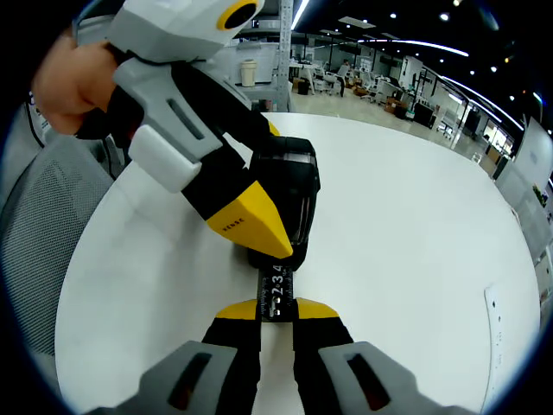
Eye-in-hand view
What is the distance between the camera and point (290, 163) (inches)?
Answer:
4.1
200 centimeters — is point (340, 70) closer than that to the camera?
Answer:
No
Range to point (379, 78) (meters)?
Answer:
3.389
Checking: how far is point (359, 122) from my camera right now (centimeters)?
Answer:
39.0
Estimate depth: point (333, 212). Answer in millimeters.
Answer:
187
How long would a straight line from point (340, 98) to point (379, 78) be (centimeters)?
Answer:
151.5
